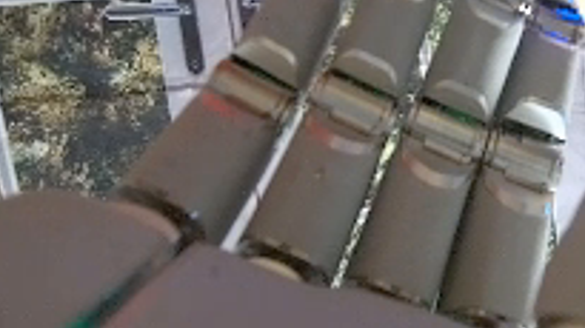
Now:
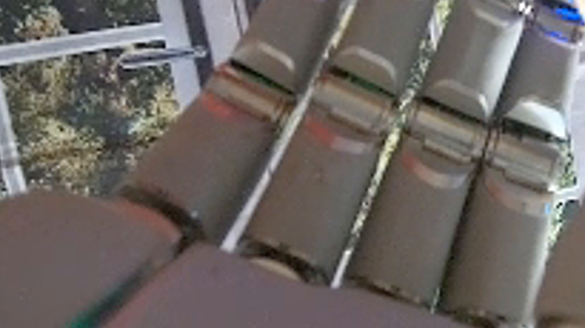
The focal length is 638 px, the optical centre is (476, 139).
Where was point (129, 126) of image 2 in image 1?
[111, 77]
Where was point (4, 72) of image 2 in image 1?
out of view
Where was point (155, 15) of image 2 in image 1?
out of view
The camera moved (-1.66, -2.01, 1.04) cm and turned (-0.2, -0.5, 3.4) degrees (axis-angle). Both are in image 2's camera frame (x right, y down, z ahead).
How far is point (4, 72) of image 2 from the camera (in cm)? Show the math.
Match in image 1: out of view, so can't triangulate
Depth: about 44.9 cm
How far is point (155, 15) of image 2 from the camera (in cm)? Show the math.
Match in image 1: out of view, so can't triangulate
Depth: about 47.9 cm
